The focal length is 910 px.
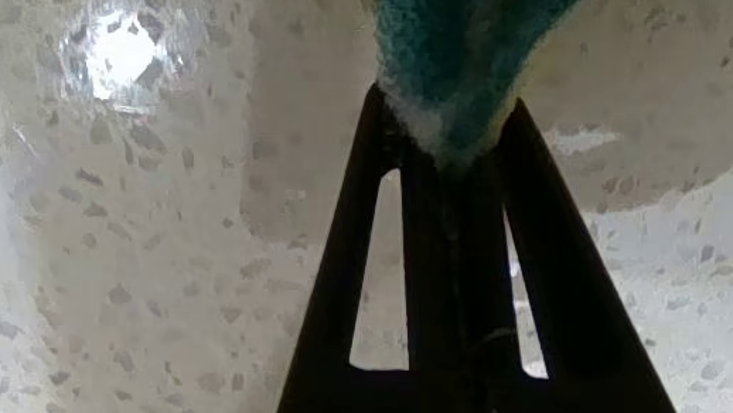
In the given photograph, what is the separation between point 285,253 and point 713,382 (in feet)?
0.243

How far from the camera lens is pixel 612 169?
13.8cm

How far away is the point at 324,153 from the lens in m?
0.138

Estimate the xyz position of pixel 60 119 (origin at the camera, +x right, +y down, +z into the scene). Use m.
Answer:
(-0.047, -0.013, 0.138)

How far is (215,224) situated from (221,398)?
0.111 ft

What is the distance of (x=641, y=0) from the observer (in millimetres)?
125

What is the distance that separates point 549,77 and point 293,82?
37 mm

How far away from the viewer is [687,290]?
0.147 meters

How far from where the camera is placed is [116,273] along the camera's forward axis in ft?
0.492

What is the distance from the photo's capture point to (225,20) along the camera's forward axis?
13.0cm

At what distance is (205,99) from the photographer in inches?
5.33

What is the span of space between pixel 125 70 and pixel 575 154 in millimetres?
68

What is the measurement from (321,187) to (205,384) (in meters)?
0.043

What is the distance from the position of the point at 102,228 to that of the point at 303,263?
0.032m

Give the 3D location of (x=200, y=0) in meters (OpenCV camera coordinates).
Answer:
(-0.024, -0.029, 0.128)

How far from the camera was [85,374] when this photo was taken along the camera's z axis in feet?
0.522

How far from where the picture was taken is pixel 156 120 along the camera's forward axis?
137mm

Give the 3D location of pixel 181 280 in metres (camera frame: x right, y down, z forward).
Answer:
(-0.030, 0.012, 0.150)
